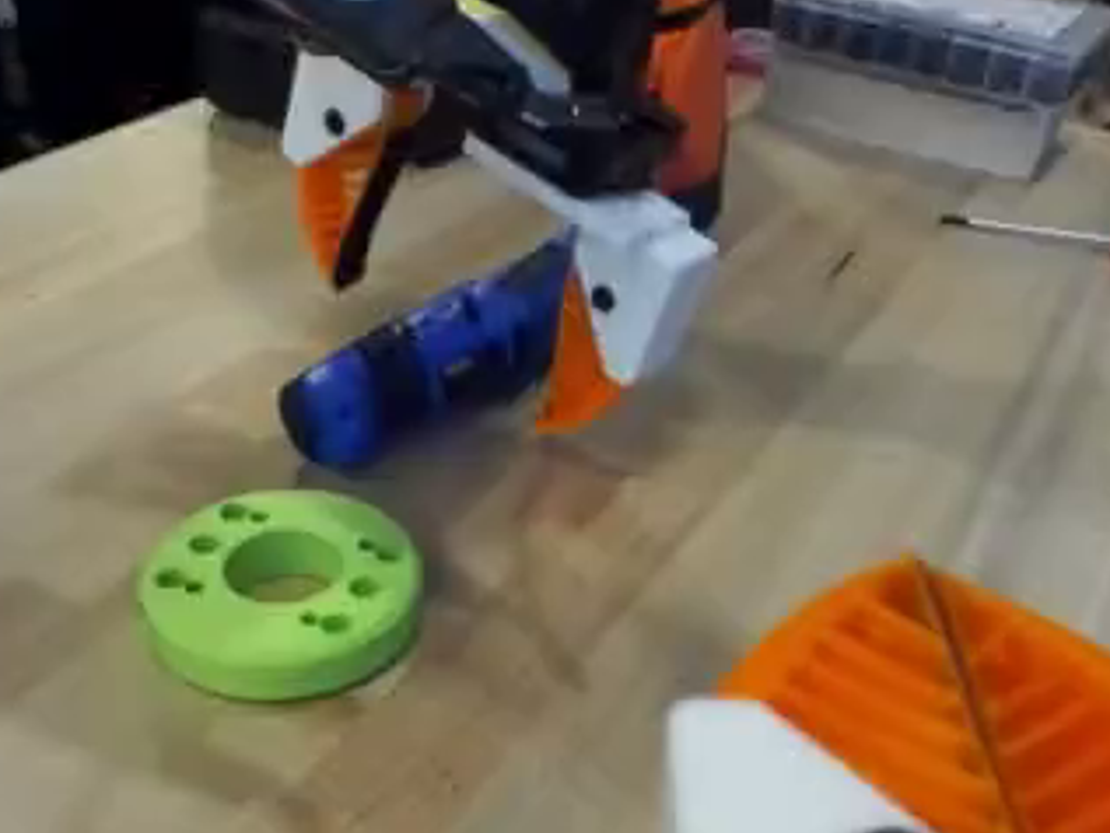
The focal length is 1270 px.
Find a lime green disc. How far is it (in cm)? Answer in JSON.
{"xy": [281, 582], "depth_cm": 43.4}
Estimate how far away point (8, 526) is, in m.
0.449
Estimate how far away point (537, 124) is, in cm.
40.4
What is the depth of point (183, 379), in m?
0.537
